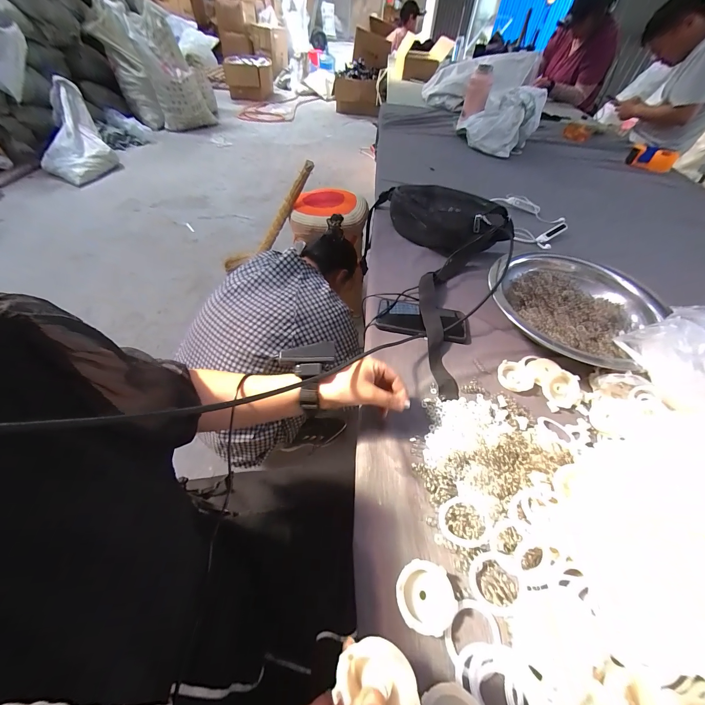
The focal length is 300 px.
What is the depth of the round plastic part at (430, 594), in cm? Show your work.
Edge pixels: (427, 560), (427, 636)
Real size ≈ 7.4 cm
Apparent size = 636 - 560 = 76 px
Depth = focal length × real size / apparent size = 300 × 7.4 / 76 = 29.2 cm
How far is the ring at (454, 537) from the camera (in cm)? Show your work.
Edge pixels: (437, 525), (491, 525)
Real size ≈ 6.2 cm
Apparent size = 491 - 437 = 54 px
Depth = focal length × real size / apparent size = 300 × 6.2 / 54 = 34.4 cm
